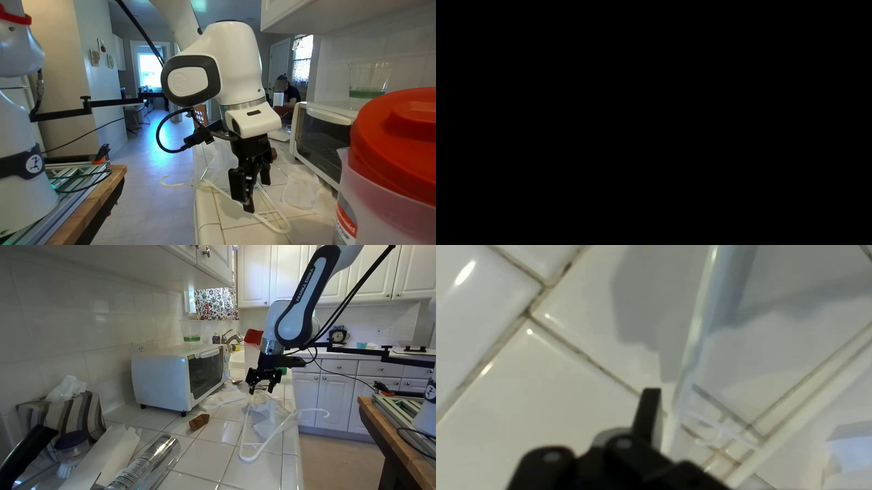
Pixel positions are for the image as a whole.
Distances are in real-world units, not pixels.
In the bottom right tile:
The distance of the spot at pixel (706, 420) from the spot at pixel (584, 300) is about 7.9 cm.
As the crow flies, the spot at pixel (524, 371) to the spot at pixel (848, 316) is 14.3 cm.
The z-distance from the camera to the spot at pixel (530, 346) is 17.3 cm.
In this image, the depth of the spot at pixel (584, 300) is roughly 16.4 cm.
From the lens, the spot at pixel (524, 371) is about 17.9 cm away.
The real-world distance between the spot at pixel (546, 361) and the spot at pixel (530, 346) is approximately 0.9 cm.
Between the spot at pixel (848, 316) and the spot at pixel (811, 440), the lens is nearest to the spot at pixel (848, 316).
